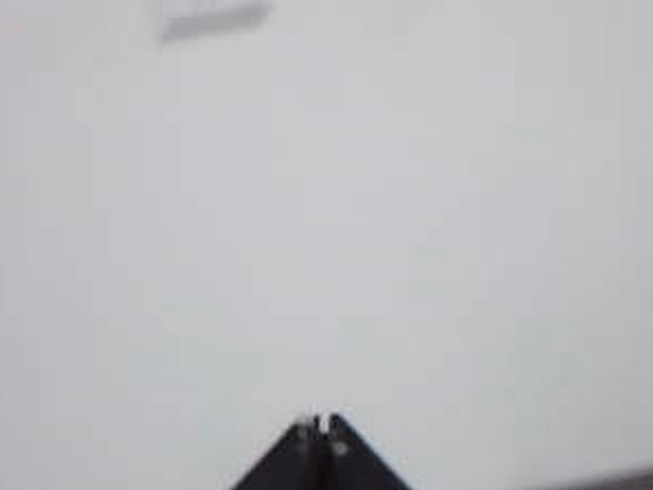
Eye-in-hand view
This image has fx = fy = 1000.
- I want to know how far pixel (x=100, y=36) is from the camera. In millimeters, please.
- 774 mm
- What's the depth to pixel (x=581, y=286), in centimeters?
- 87.6 cm
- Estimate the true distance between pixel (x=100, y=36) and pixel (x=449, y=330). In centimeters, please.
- 37.9 cm
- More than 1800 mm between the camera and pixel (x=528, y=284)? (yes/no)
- no
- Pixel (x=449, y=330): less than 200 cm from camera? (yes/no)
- yes
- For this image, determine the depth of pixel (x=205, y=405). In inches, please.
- 33.1 in
